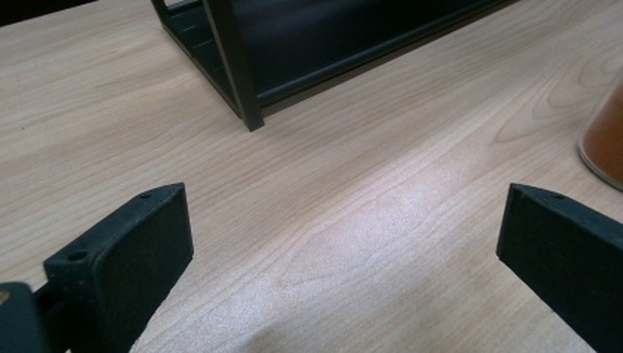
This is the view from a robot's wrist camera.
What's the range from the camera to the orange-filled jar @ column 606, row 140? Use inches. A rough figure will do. 7in
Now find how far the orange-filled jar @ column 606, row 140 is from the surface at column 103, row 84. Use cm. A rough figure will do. 39cm
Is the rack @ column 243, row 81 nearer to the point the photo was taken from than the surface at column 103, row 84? yes
